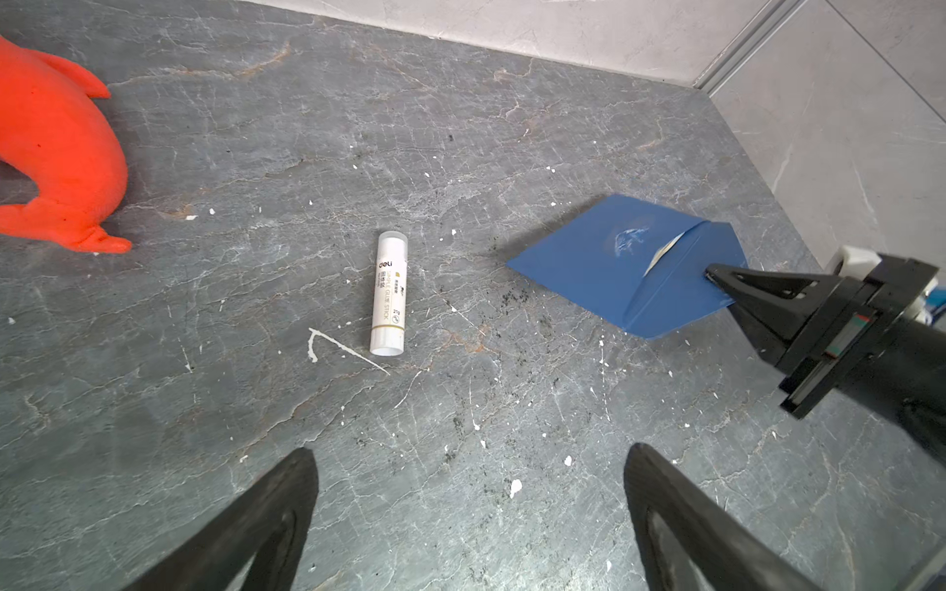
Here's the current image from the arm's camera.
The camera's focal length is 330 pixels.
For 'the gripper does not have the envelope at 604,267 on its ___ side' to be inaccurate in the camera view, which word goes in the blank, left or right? right
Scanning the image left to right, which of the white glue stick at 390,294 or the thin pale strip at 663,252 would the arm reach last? the thin pale strip
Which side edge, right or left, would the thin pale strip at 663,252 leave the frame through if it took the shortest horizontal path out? right
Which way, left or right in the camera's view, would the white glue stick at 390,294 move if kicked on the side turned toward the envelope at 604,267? left
